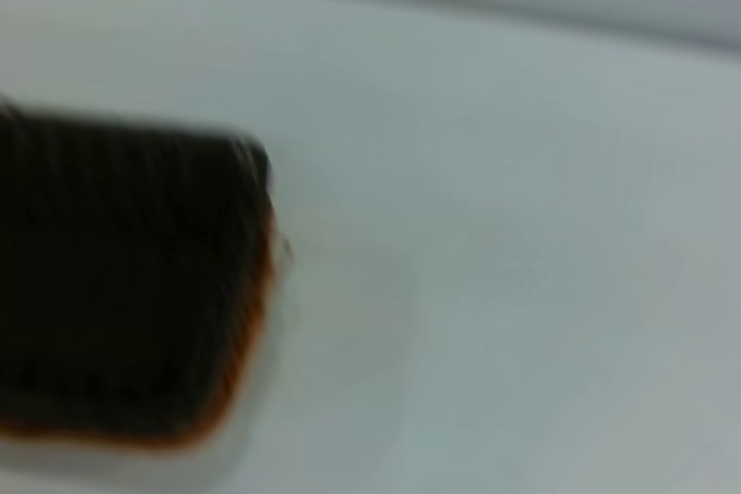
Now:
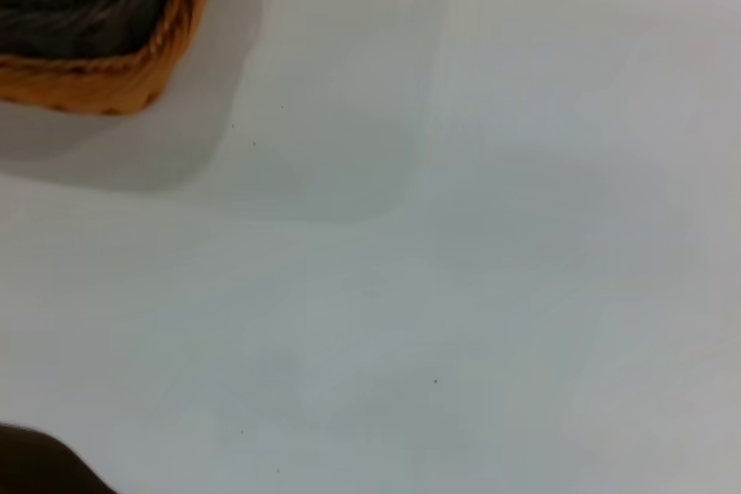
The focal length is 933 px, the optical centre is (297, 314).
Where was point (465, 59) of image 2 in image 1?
[419, 387]
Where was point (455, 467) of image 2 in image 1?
out of view
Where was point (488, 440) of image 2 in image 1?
out of view
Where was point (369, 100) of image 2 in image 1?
[347, 418]
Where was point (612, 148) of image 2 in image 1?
[530, 461]
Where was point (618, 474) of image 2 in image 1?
out of view
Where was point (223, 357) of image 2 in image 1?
out of view
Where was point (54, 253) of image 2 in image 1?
out of view
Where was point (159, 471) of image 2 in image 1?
out of view
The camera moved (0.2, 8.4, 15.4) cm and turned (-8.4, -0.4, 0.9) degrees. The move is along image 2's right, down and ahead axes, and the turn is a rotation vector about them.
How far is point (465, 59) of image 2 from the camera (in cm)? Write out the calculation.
In image 1: (419, 387)
Lens distortion: small
Corrected for the turn = (419, 387) rotated by (8.4, 0.4, -0.9) degrees = (426, 248)
Parallax in y = 248 - 59 = 189 px
Pixels from centre = 248 - 314 = -66 px
Depth = (focal length × move down - pixels from centre × move ahead) / parallax = (933 × 8.4 - (-66) × 15.4) / 189 = (7837.2 - (-1016.4)) / 189 = 8853.6 / 189 = 46.8 cm
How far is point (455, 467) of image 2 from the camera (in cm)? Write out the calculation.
In image 1: out of view, so can't triangulate
Depth ≈ 42.5 cm
